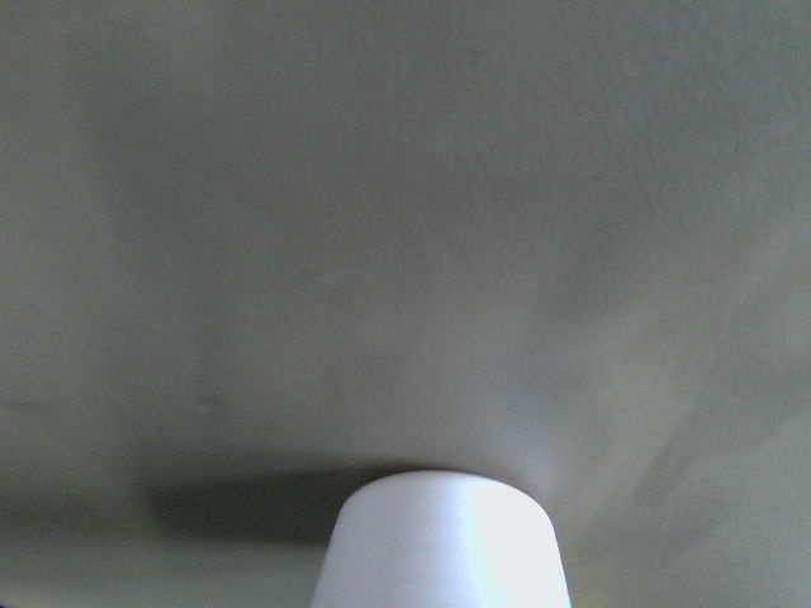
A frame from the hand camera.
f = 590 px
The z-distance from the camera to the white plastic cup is 131 mm.
